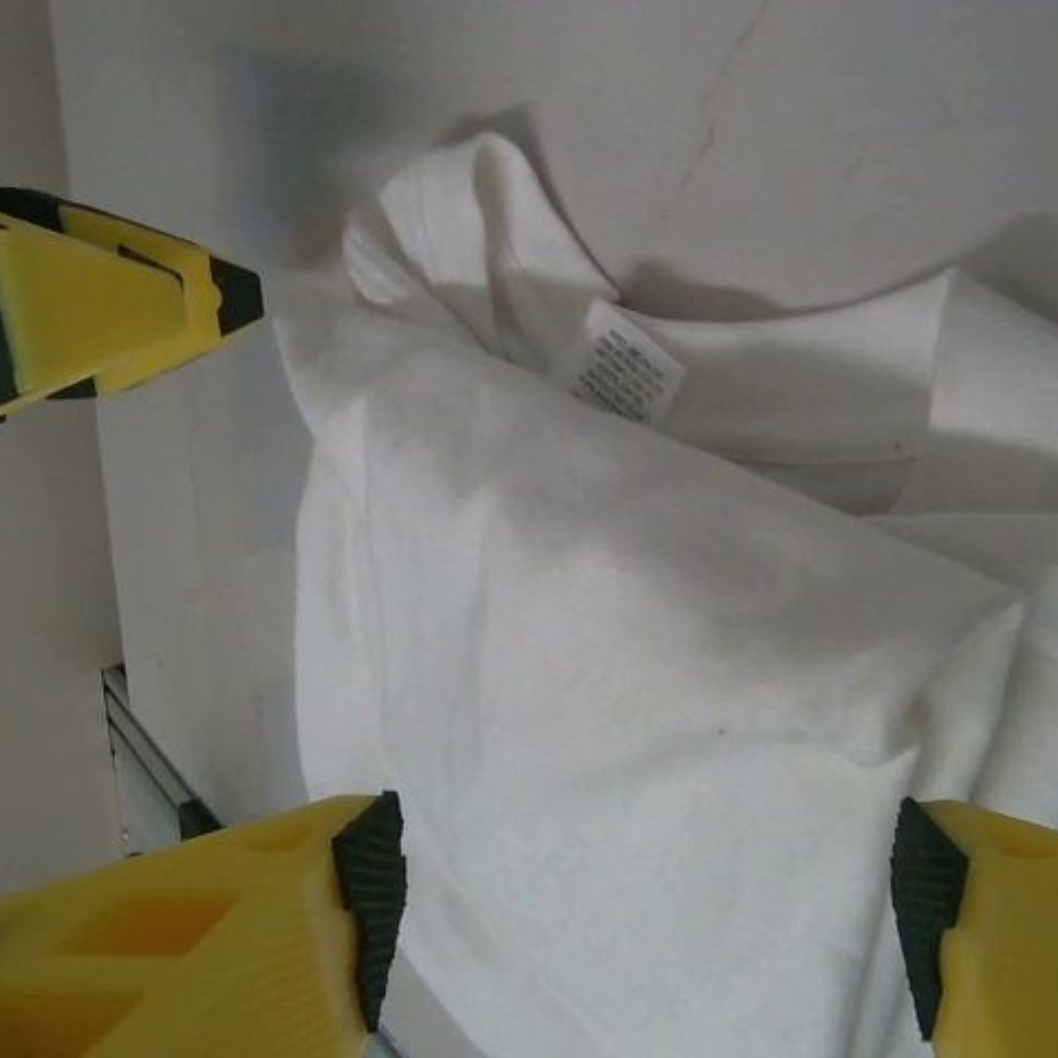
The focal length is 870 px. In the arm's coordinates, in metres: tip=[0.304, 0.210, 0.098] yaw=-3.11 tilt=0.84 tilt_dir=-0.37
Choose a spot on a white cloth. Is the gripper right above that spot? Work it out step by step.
White cloth: pixel (957, 530)
Going straight down, the gripper lands at: (884, 718)
Error right in the picture ~ -0.003 m
Error up in the picture ~ 0.025 m
Picture right, in the arm's axes = (cos(yaw), sin(yaw)) = (cos(-3.11), sin(-3.11)) = (-1.000, -0.032)
Picture up, in the arm's axes = (-sin(yaw), cos(yaw)) = (0.032, -1.000)
Move = error right * picture right + error up * picture up = -0.003 * (-1.000, -0.032) + 0.025 * (0.032, -1.000) = (0.004, -0.025) m
Goal = tip + move = (0.304, 0.210) + (0.004, -0.025) = (0.308, 0.185) m
Length of the move = sqrt(0.004**2 + (-0.025)**2) = 0.025 m
Lined up (within 0.02 m)? 0.025 >= 0.02, so no
